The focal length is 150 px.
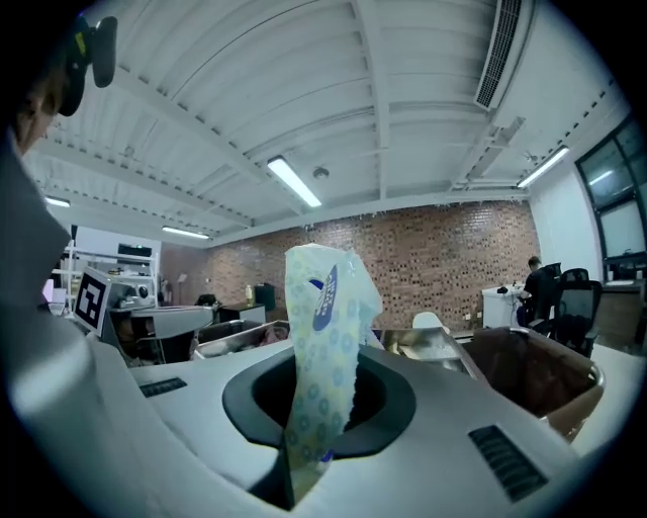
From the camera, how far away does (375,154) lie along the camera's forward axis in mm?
2485

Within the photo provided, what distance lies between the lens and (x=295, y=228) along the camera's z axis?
4.60 m

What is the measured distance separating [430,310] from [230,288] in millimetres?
6489

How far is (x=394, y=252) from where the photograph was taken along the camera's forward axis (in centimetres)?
353.9

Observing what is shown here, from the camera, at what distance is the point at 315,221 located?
433.2 cm

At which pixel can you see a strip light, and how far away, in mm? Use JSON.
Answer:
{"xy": [294, 183], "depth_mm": 2492}

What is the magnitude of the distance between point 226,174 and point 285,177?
1.54 meters

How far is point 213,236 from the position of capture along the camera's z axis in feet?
19.66

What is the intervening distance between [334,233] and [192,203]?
3.92m

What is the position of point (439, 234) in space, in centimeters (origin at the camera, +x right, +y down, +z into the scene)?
(307.7, -72.5, 317.7)

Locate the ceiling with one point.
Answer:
(304,91)

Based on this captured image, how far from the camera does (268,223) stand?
4.98 meters

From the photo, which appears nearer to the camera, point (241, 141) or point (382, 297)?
point (241, 141)

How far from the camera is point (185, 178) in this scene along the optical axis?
2.48m

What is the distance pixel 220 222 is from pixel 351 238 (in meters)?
4.66

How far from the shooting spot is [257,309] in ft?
6.94

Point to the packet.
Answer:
[324,333]

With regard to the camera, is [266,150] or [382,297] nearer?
[266,150]

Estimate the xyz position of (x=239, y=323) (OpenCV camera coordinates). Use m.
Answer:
(-0.639, 0.496, 1.126)
